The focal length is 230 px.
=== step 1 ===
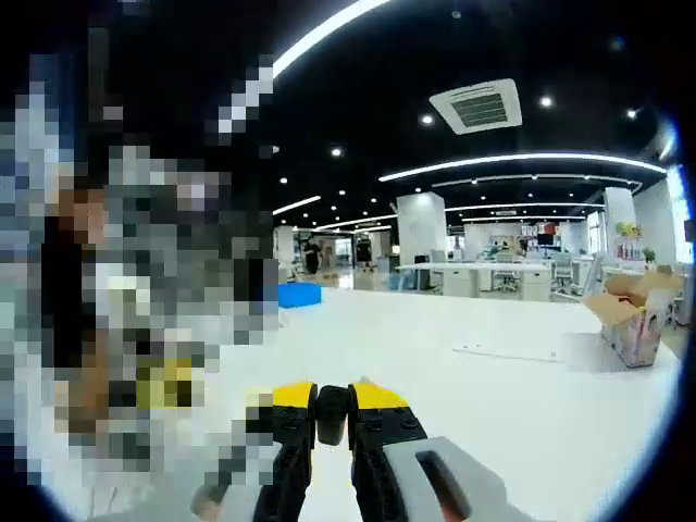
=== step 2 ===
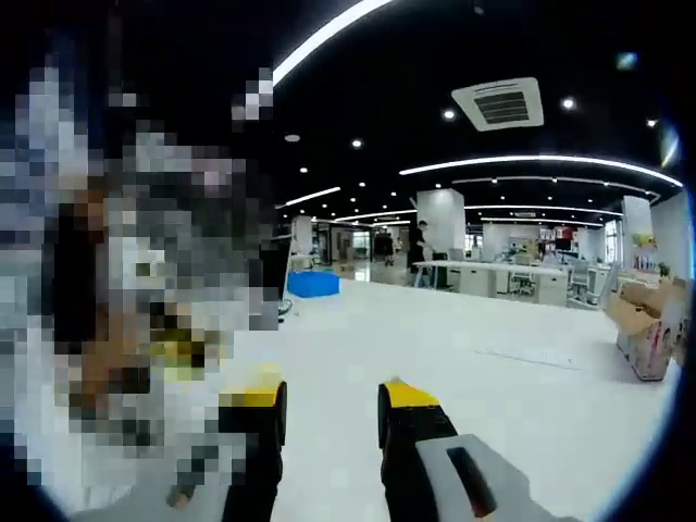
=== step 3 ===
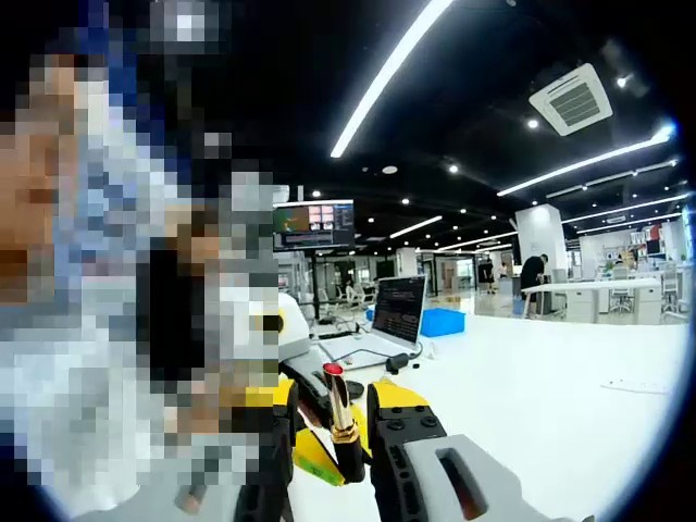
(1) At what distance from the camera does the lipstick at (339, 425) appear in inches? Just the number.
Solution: 4.1
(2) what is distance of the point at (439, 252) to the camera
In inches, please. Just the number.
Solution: 202.5
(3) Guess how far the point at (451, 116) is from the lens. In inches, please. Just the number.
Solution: 79.0
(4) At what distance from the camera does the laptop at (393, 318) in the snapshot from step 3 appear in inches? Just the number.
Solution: 32.5
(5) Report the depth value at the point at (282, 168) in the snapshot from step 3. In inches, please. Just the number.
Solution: 122.4
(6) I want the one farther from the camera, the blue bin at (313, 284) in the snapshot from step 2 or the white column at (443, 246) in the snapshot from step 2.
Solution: white column
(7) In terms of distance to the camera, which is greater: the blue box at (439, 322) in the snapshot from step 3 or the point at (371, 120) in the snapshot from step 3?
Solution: point at (371, 120) in the snapshot from step 3
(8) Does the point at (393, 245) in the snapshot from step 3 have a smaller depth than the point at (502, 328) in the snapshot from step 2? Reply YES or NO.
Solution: NO
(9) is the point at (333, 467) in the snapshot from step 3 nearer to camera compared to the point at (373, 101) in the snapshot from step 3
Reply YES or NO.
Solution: YES
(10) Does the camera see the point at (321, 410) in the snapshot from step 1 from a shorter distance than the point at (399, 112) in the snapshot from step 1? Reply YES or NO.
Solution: YES
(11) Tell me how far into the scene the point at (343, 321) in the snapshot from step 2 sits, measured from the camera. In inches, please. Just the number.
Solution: 27.1
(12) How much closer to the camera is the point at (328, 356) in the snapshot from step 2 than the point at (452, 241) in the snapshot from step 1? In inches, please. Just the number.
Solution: 227.5
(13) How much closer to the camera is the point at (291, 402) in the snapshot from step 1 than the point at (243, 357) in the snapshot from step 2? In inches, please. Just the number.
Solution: 13.7
